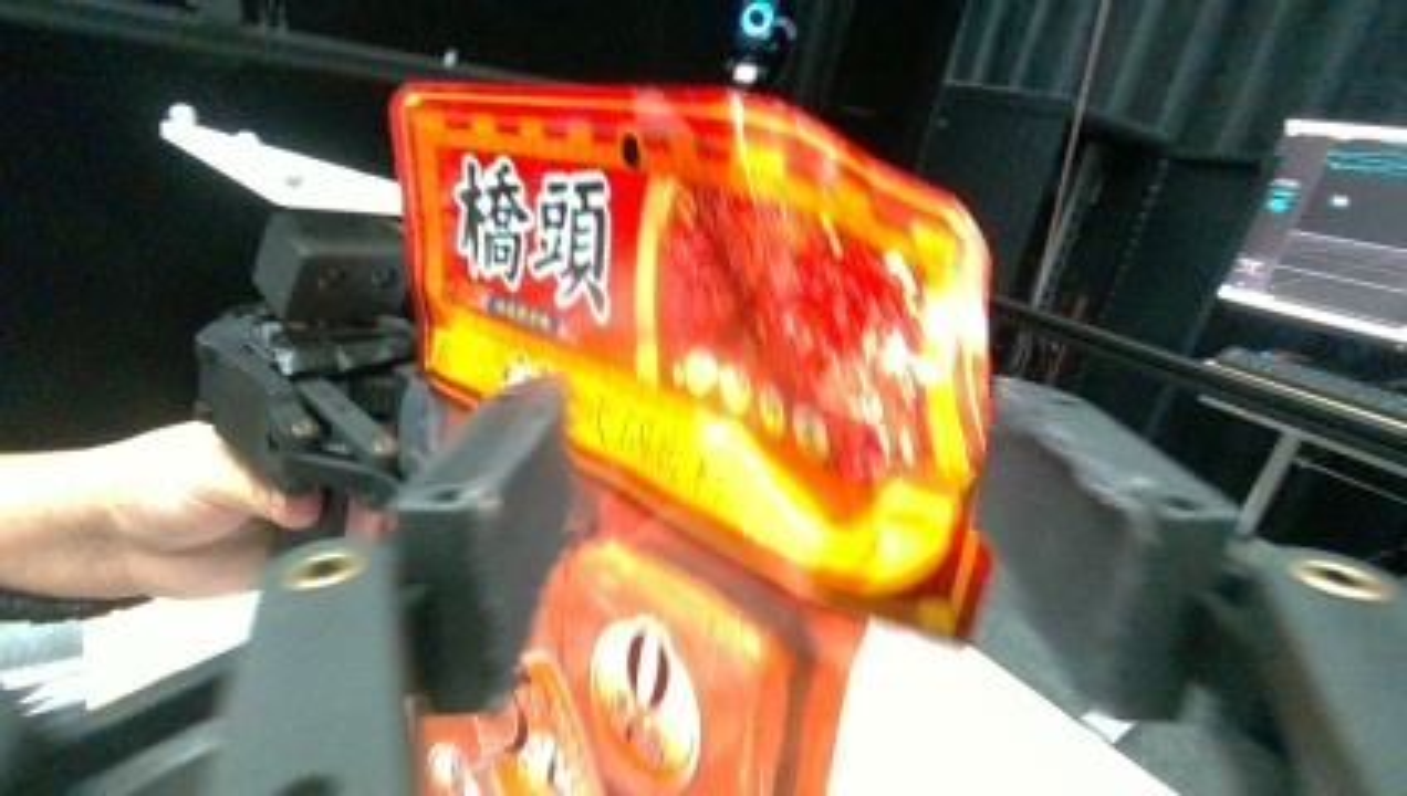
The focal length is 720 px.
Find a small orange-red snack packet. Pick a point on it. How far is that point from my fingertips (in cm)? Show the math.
Where the fingertips would meet: at (758, 439), depth ≈ 11.2 cm
Small orange-red snack packet: at (671, 250), depth ≈ 16.4 cm
Forward = object depth - fingertip depth = 16.4 - 11.2 = 5.2 cm
Right of the fingertips ≈ -1.6 cm
Down from the fingertips ≈ -4.0 cm
Distance = √(forward² + right² + down²) = √(5.2² + (-1.6)² + (-4.0)²) = 6.8 cm
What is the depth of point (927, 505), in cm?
14.3
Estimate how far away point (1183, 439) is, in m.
1.74
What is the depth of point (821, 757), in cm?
16.6
